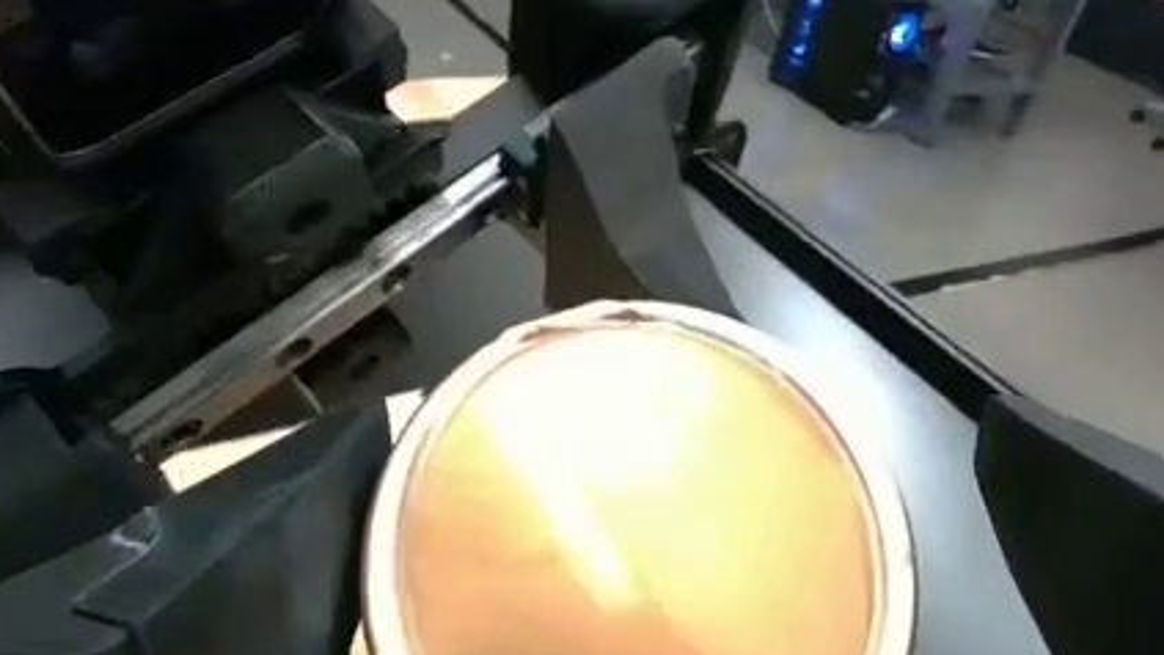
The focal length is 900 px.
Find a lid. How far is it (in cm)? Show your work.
Location: (642, 560)
Edge pixels: (367, 547), (909, 547)
Apparent span = 909 - 367 = 542 px
Real span: about 5.6 cm
Distance from the camera = focal length * real span / apparent span = 900 * 5.6 / 542 = 9.3 cm
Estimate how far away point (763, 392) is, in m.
0.10
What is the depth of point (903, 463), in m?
0.50
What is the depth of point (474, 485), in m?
0.10
